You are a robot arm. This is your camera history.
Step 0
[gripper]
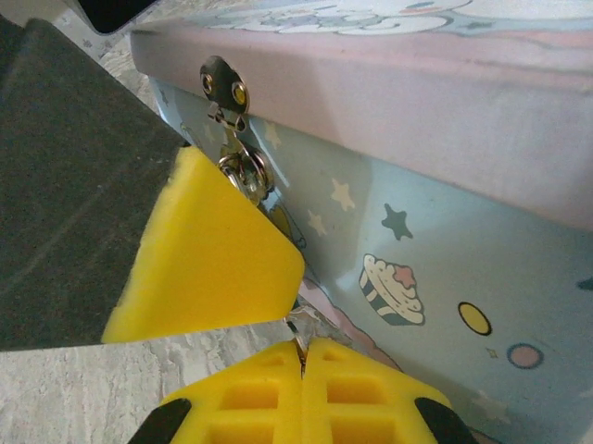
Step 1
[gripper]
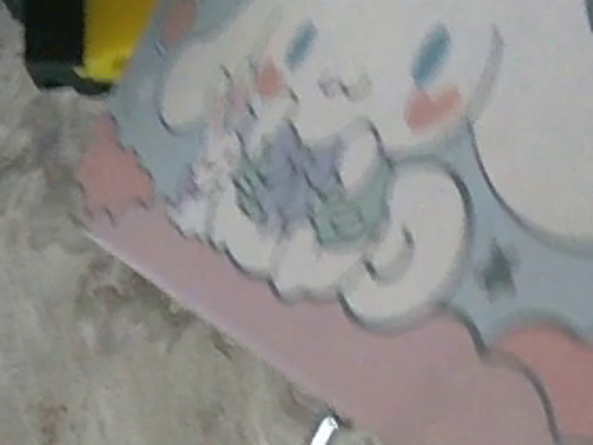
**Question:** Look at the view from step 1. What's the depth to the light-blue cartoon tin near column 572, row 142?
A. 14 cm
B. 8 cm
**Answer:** B

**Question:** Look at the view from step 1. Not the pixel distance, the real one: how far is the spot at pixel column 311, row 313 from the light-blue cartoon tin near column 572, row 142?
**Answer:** 4 cm

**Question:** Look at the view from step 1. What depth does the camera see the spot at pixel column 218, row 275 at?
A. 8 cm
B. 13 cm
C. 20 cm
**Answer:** B

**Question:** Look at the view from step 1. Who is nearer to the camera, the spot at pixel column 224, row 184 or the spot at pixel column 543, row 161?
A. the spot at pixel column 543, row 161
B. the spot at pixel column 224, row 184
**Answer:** A

